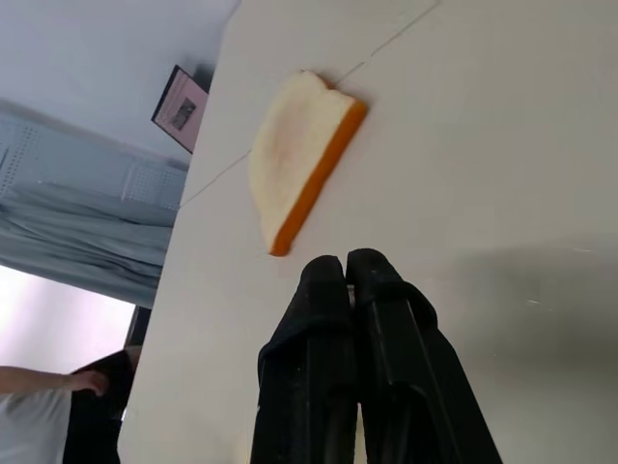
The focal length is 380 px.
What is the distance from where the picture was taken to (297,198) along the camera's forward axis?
0.750 feet

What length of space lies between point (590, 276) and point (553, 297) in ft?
0.034

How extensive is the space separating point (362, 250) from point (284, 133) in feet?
0.647

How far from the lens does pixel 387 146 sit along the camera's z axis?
0.620 feet

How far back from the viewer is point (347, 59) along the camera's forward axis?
251 mm

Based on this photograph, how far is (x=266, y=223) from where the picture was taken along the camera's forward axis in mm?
258

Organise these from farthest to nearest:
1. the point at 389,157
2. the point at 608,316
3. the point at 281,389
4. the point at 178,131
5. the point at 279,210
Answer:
the point at 178,131 → the point at 279,210 → the point at 389,157 → the point at 608,316 → the point at 281,389

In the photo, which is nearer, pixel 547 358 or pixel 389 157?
pixel 547 358

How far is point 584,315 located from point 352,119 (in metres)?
0.149

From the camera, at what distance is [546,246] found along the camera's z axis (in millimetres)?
109

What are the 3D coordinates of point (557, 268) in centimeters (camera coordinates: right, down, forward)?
(7.1, 1.0, 10.5)

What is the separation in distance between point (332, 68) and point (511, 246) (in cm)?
19.6

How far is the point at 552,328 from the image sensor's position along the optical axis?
0.335ft

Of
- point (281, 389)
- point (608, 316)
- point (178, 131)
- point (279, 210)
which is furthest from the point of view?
point (178, 131)

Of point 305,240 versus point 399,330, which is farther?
point 305,240

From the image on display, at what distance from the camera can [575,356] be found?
9.6cm

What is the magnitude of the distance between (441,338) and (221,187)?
39.4 centimetres

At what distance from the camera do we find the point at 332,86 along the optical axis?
0.846ft

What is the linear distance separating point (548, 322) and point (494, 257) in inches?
1.00

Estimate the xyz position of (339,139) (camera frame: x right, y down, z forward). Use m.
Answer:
(0.020, -0.053, 0.215)

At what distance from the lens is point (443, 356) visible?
63 millimetres

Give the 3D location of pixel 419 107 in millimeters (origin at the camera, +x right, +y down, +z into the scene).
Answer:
(54, -59, 176)

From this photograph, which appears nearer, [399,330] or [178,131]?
[399,330]
